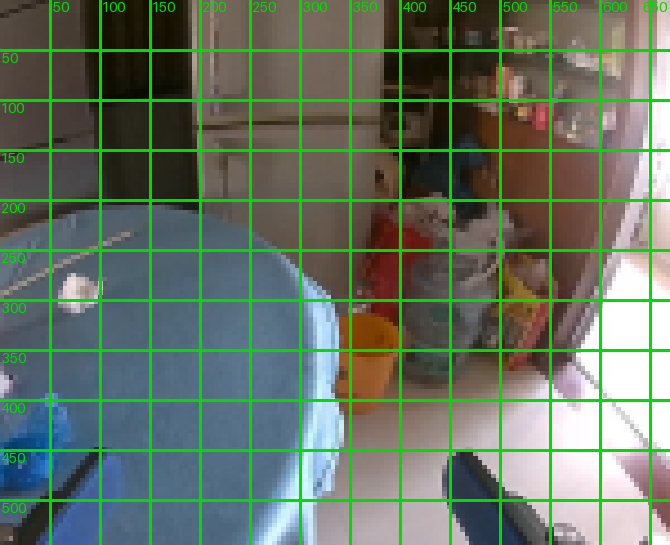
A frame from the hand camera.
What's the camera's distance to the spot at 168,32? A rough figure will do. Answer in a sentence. Its depth is about 119 cm.
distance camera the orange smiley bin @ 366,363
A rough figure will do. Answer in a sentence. It's 93 cm away.
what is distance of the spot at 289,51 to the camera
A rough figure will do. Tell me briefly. Roughly 81 cm from the viewpoint.
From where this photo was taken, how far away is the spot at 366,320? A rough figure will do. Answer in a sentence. Its depth is about 108 cm.
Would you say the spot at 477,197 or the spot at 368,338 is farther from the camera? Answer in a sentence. The spot at 477,197 is deeper.
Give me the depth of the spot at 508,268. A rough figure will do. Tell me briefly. Close to 116 cm.
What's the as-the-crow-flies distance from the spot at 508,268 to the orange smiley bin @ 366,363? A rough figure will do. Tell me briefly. ~59 cm
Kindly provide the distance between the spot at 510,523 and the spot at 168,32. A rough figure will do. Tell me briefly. Roughly 164 cm in a straight line.
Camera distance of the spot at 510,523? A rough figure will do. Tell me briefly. 7 cm from the camera.
